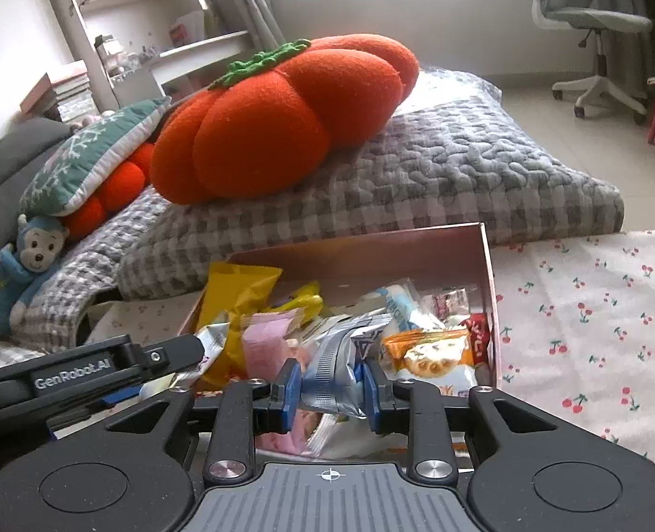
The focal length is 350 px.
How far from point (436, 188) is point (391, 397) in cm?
26.0

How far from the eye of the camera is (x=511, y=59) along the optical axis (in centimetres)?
161.0

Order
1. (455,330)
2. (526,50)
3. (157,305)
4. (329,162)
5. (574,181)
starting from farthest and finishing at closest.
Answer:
(526,50) → (157,305) → (329,162) → (574,181) → (455,330)

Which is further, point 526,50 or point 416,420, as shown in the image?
point 526,50

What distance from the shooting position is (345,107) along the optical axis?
12.45 inches

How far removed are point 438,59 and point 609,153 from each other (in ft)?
3.912

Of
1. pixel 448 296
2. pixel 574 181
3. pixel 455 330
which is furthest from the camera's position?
pixel 574 181

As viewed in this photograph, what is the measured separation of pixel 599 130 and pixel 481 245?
1390 millimetres

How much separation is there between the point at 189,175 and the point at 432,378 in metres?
0.329

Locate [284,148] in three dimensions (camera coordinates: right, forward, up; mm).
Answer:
(-40, 313, 109)

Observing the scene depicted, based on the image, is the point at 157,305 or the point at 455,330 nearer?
the point at 455,330

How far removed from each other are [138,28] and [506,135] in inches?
79.85

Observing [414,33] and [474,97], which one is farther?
[414,33]

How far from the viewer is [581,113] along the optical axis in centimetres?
116.7

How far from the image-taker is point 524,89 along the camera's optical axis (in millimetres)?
1616

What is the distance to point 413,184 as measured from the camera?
324 mm

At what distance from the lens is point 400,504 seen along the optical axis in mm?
47

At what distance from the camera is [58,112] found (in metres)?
0.863

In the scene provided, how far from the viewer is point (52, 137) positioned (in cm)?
81.6

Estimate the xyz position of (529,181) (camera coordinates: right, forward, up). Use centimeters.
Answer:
(18.9, 28.6, 8.1)

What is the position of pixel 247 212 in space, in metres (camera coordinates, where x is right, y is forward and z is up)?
(-0.091, 0.389, 0.061)

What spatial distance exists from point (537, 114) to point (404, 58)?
1373 mm

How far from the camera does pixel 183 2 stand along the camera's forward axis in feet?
5.448
